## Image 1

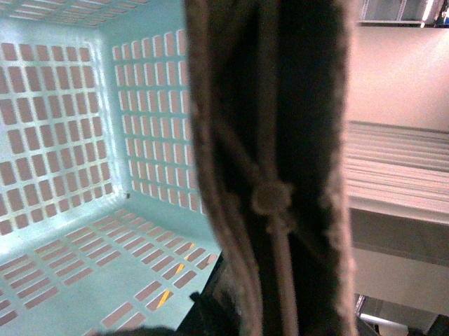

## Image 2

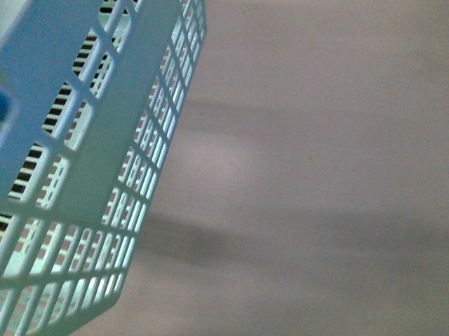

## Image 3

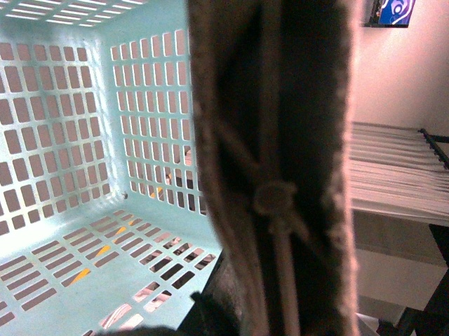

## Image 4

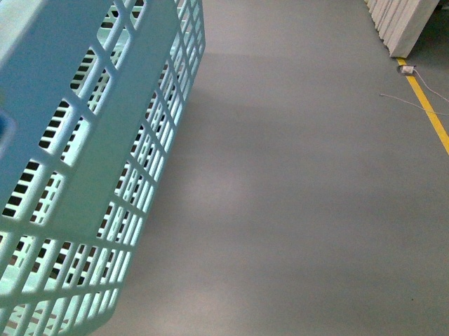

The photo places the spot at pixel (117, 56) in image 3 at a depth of 0.288m.
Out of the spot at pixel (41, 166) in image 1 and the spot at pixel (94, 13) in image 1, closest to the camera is the spot at pixel (94, 13) in image 1.
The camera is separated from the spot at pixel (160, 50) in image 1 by 0.254m.
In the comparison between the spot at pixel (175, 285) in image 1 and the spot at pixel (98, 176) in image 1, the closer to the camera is the spot at pixel (175, 285) in image 1.
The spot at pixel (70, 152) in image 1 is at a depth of 0.294m.
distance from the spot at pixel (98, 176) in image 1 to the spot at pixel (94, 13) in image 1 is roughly 0.171m
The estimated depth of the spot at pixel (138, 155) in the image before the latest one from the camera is 0.333m.
